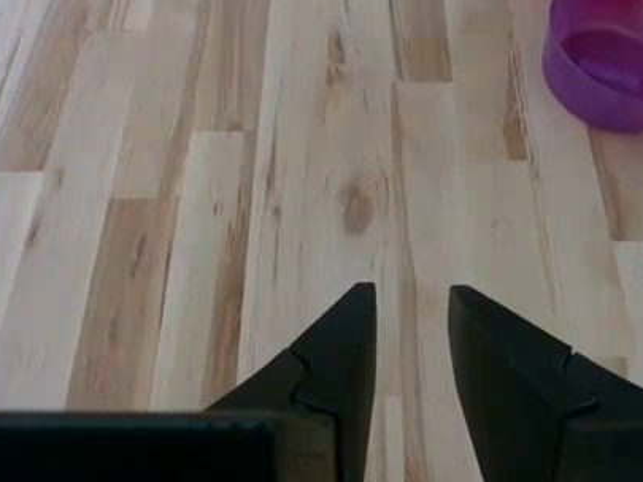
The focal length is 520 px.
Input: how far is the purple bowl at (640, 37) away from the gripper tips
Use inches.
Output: 14.4in
